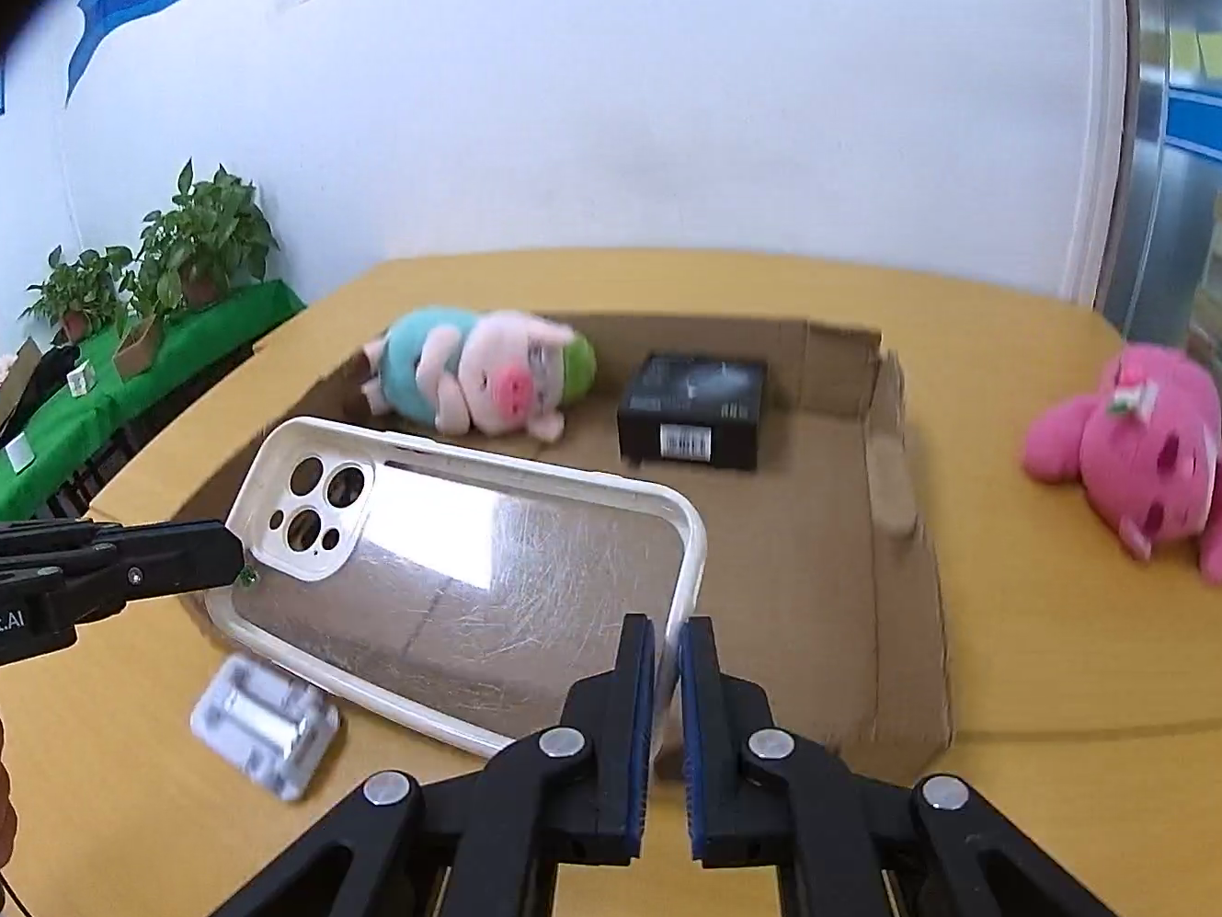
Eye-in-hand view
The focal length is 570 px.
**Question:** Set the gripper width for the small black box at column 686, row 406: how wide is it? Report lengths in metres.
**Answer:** Just about 0.10 metres.

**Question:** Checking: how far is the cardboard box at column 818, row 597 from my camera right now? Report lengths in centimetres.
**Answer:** It's roughly 32 centimetres from the lens.

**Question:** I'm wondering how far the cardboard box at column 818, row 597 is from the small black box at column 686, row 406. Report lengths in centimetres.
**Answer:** Straight line: 16 centimetres.

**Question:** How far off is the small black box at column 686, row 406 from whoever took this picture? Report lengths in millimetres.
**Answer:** It's roughly 391 millimetres from the lens.

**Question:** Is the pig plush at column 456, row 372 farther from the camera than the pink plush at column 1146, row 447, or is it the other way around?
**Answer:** The pig plush, I'd say.

